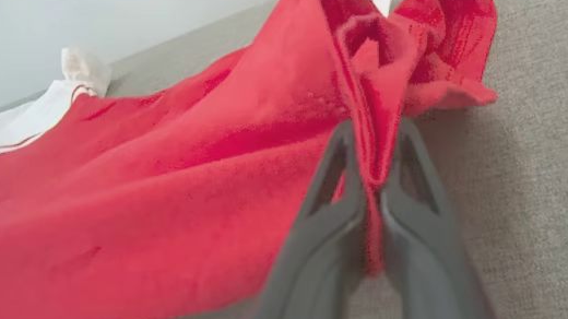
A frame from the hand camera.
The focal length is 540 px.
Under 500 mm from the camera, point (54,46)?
Nope
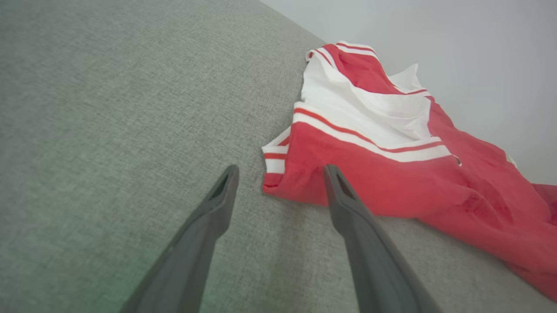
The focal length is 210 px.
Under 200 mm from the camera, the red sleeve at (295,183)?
Yep
